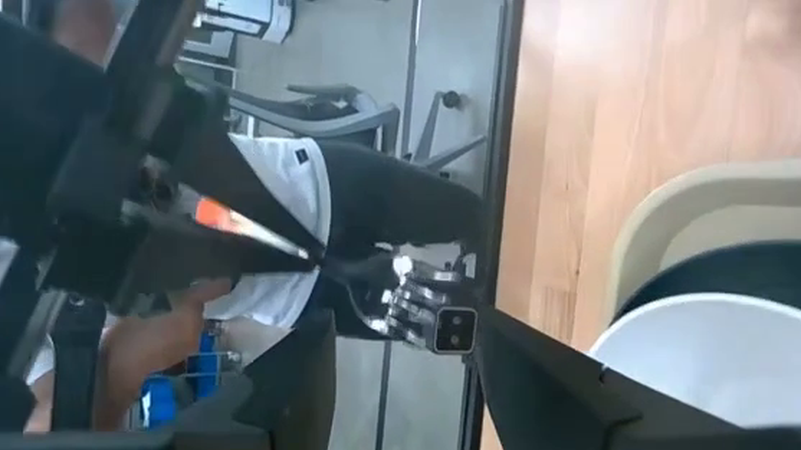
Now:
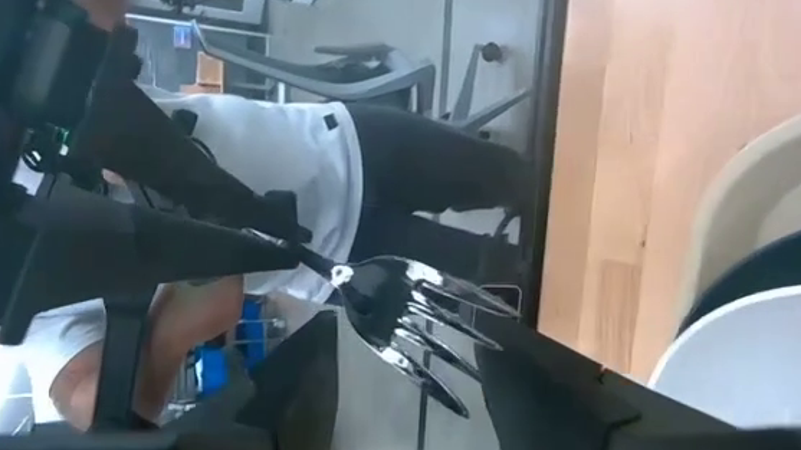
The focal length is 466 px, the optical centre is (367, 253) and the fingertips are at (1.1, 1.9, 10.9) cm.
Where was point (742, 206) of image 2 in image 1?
[648, 241]
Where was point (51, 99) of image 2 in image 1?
[156, 134]
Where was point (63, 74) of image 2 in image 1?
[170, 120]
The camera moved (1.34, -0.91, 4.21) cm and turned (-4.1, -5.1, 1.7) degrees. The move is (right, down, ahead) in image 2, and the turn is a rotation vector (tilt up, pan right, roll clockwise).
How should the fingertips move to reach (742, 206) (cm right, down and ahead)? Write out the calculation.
Match in image 1: (648, 241)
Lens distortion: small, but the point shifts too little to triangulate reliably
Depth ≈ 23.6 cm
Right of the camera ≈ 19.3 cm
Down from the camera ≈ -2.4 cm
From the fingertips = (right, down, depth) − fingertips = (19.3, -2.4, 23.6) − (1.1, 1.9, 10.9) = (18.2, -4.3, 12.7) cm
Would the fingertips close on that exact spot? no
